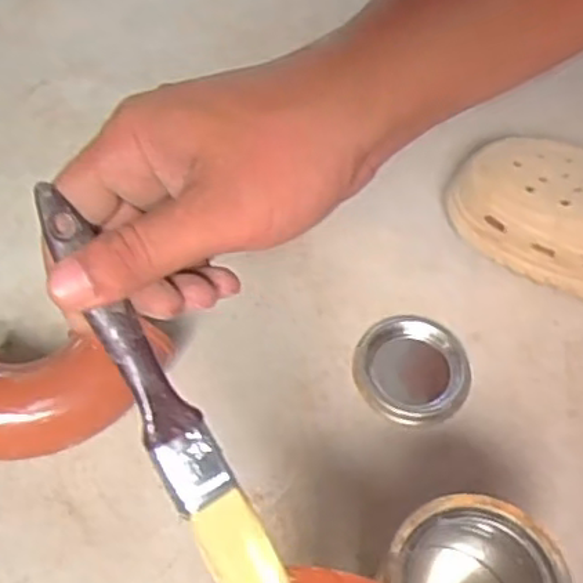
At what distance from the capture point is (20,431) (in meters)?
0.443

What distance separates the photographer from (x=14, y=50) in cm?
67.9

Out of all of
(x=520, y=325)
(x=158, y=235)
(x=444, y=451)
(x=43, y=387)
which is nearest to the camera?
(x=158, y=235)

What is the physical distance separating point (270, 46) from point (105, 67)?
141 millimetres

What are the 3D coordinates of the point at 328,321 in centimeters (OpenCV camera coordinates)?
(2.6, 2.1, 54.7)

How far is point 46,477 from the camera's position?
1.523 ft

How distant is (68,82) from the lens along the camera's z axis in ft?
2.145

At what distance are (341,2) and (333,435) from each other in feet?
1.382

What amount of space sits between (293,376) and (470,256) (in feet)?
0.546

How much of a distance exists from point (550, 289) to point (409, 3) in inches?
13.34

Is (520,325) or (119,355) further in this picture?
(520,325)

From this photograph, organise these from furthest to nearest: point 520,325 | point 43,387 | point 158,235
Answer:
point 520,325 → point 43,387 → point 158,235

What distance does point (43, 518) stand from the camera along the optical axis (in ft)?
1.486

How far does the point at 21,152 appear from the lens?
600mm

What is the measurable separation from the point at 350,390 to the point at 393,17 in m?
0.301

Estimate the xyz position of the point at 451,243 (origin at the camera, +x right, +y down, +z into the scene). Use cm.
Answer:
(12.1, -3.6, 58.5)

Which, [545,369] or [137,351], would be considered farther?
[545,369]

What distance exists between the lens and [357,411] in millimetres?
512

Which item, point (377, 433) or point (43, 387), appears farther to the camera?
point (377, 433)

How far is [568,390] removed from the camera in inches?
20.27

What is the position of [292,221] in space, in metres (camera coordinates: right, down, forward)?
(0.000, -0.025, 0.275)

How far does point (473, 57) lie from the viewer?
0.889ft

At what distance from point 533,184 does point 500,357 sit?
4.87 inches
